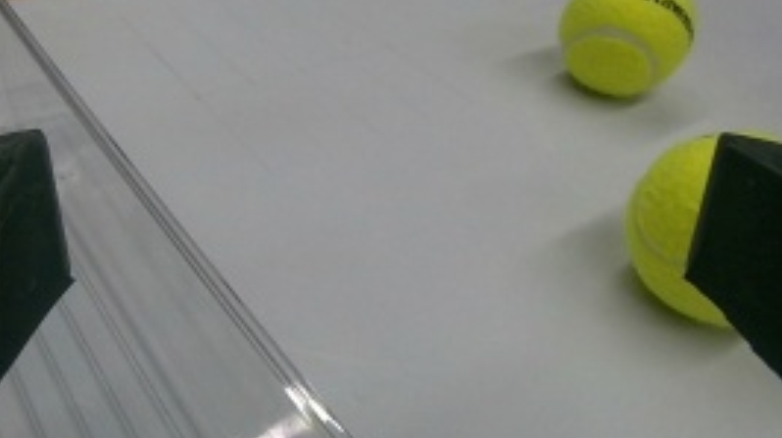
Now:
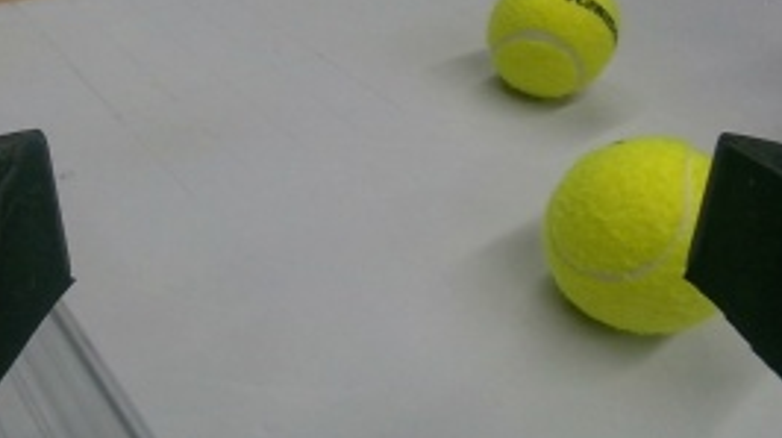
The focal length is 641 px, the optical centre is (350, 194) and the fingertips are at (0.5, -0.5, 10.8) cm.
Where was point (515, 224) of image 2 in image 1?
[592, 217]
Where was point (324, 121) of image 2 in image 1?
[397, 110]
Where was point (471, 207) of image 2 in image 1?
[546, 198]
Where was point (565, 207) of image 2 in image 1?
[654, 197]
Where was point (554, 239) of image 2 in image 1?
[639, 229]
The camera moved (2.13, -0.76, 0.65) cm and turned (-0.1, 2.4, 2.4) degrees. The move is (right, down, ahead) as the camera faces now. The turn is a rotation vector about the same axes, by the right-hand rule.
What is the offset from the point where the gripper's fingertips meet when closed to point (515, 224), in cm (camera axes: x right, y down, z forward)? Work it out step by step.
In image 1: (592, 217)
Lens distortion: small
Corrected for the turn = (592, 217) rotated by (0.1, -2.4, -2.4) degrees = (562, 206)
Parallax in x = 562 − 515 = 47 px
Pixels from centre = 562 − 350 = 212 px
Depth = (focal length × move right − pixels from centre × move ahead) / parallax = (641 × 2.13 − 212 × 0.65) / 47 = (1365.33 − 137.8) / 47 = 1227.53 / 47 = 26.1 cm
Right of the camera = (x − centre x) × depth / focal length = (515 − 350) × 26.1 / 641 = 6.7 cm
Down from the camera = (y − centre y) × depth / focal length = (224 − 194) × 26.1 / 641 = 1.2 cm
From the fingertips = (right, down, depth) − fingertips = (6.7, 1.2, 26.1) − (0.5, -0.5, 10.8) = (6.2, 1.7, 15.3) cm
If I closed now, would that point be between the fingertips? no
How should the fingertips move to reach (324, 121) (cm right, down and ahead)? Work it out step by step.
In image 1: (397, 110)
Lens distortion: small
Corrected for the turn = (397, 110) rotated by (0.1, -2.4, -2.4) degrees = (367, 108)
Parallax in x = 367 − 324 = 43 px
Pixels from centre = 367 − 350 = 17 px
Depth = (focal length × move right − pixels from centre × move ahead) / parallax = (641 × 2.13 − 17 × 0.65) / 43 = (1365.33 − 11.05) / 43 = 1354.28 / 43 = 31.5 cm
Right of the camera = (x − centre x) × depth / focal length = (324 − 350) × 31.5 / 641 = -1.3 cm
Down from the camera = (y − centre y) × depth / focal length = (121 − 194) × 31.5 / 641 = -3.6 cm
From the fingertips = (right, down, depth) − fingertips = (-1.3, -3.6, 31.5) − (0.5, -0.5, 10.8) = (-1.8, -3.1, 20.7) cm
If I closed now, would that point be between the fingertips? no
